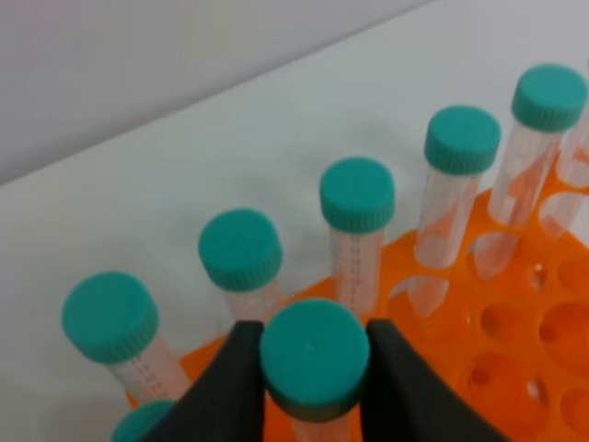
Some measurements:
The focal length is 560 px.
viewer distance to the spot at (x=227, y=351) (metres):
0.102
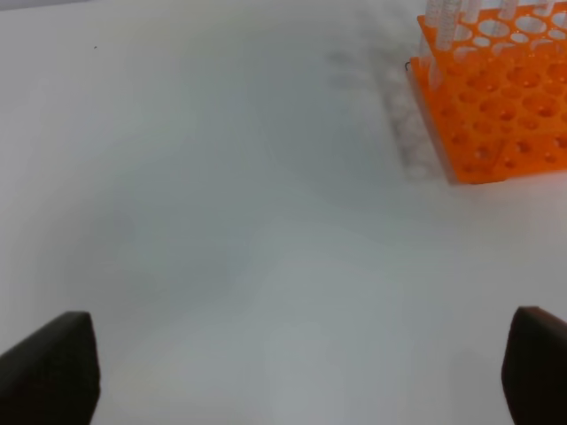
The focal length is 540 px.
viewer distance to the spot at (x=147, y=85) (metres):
0.506
